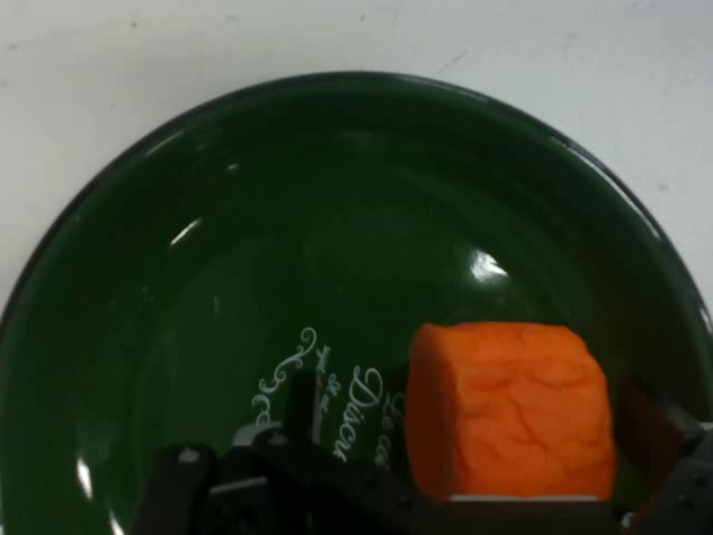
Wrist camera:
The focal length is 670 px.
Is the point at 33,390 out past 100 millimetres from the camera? Yes.
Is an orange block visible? Yes.
